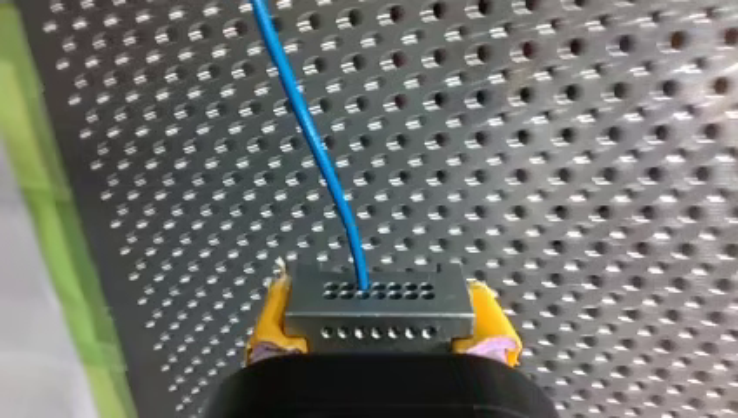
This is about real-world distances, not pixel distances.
Euclidean the spot at pixel x=25, y=307–the spot at pixel x=67, y=239: 99 millimeters
camera depth of the spot at pixel x=347, y=117: 271 millimeters
the spot at pixel x=67, y=239 vs the spot at pixel x=564, y=321 closest: the spot at pixel x=564, y=321
range to the spot at pixel x=67, y=248: 365 millimeters
the spot at pixel x=25, y=307-the spot at pixel x=40, y=187 closer to camera: the spot at pixel x=40, y=187
the spot at pixel x=242, y=202 distance from viewpoint: 312 millimeters
